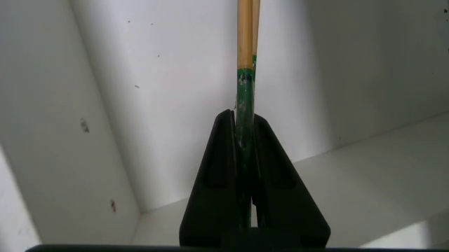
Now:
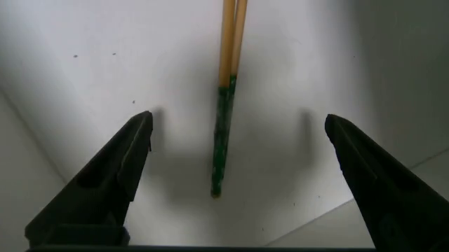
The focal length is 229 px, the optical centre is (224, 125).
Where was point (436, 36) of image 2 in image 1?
[363, 47]
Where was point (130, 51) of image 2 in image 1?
[160, 23]
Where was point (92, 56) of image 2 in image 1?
[137, 22]
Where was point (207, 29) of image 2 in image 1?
[209, 18]
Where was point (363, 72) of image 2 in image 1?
[312, 62]
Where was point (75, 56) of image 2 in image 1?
[127, 21]
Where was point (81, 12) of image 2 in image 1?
out of view
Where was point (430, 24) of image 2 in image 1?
[359, 38]
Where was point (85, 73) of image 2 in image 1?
[131, 32]
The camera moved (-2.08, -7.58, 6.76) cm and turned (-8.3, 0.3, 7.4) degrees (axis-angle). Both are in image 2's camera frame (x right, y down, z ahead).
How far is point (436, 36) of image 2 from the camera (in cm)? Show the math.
Same point in image 1: (363, 47)
Lens distortion: small
Corrected for the turn = (363, 47) rotated by (8.3, -0.3, -7.4) degrees = (357, -11)
Shift in x = 357 - 436 = -79 px
Pixels from centre = 357 - 224 = 133 px
Depth = (focal length * move right - pixels from centre * move ahead) / shift = (229 * (-2.08) - 133 * 6.76) / (-79) = (-476.32 - 899.08) / (-79) = -1375.4 / (-79) = 17.4 cm
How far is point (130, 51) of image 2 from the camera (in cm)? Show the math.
Same point in image 1: (160, 23)
Lens distortion: small
Corrected for the turn = (160, 23) rotated by (8.3, -0.3, -7.4) degrees = (138, -10)
Shift in y = -10 - 51 = -61 px
Pixels from centre = -10 - 125 = -135 px
Depth = (focal length * move down - pixels from centre * move ahead) / shift = (229 * (-7.58) - (-135) * 6.76) / (-61) = (-1735.82 - (-912.6)) / (-61) = -823.22 / (-61) = 13.5 cm
